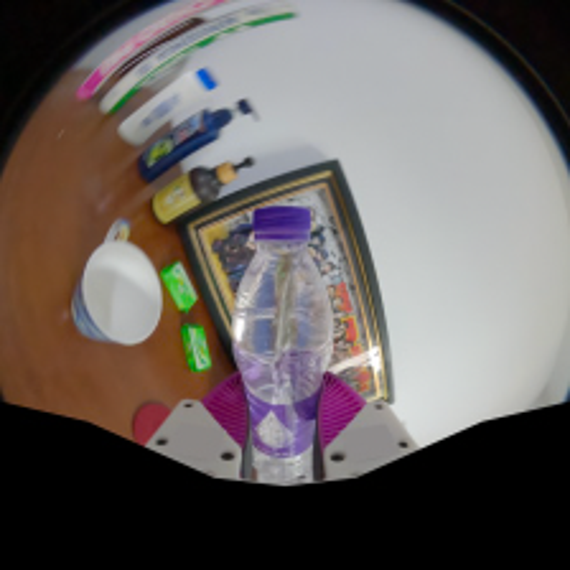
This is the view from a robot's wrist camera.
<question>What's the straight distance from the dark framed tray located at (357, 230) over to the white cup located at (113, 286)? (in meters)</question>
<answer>~0.393 meters</answer>
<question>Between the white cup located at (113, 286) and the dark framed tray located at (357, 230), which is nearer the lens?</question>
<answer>The white cup is closer.</answer>
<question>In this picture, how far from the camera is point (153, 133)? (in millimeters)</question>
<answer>Roughly 352 millimeters from the viewpoint.</answer>
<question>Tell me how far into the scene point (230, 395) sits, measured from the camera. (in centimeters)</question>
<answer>Close to 10.6 centimeters.</answer>
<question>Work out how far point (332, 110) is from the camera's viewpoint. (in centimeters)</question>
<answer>It's roughly 38.2 centimeters from the lens.</answer>
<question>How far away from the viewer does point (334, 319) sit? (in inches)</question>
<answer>I'd say 18.0 inches.</answer>
